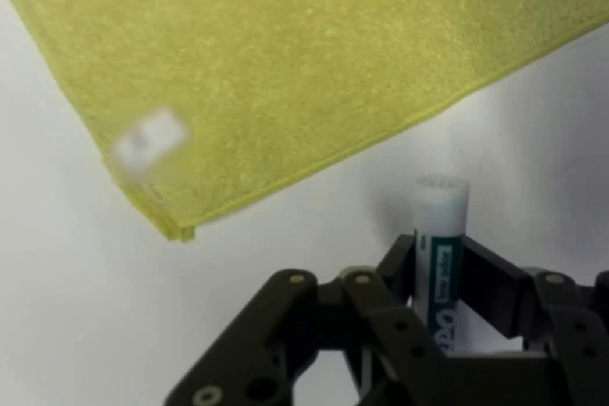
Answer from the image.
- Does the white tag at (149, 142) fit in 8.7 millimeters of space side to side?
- no
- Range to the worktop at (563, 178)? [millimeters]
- about 214 millimeters
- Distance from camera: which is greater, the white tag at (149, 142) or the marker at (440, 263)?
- the white tag
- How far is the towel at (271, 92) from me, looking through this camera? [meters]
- about 0.196 meters
